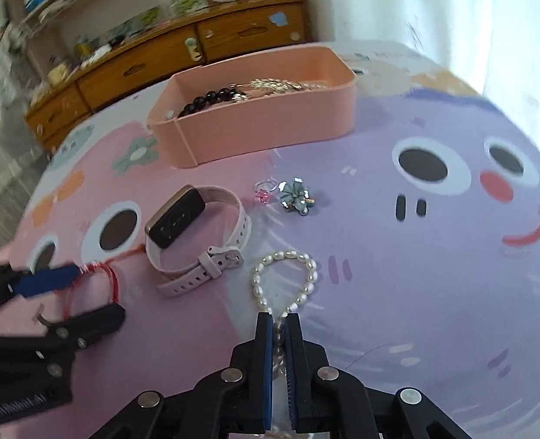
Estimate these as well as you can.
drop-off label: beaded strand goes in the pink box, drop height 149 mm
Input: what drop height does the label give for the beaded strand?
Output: the label gives a drop height of 149 mm.
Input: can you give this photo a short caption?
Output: gripper reaching for a beaded strand
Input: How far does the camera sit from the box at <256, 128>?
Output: 193 mm
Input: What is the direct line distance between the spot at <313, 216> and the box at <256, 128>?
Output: 84 mm
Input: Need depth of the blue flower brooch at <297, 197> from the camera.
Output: 161 mm
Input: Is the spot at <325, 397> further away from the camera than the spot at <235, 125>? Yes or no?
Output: no
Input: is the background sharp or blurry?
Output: a bit blurry
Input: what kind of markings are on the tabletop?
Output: cartoonish eyes and colourful painted shapes
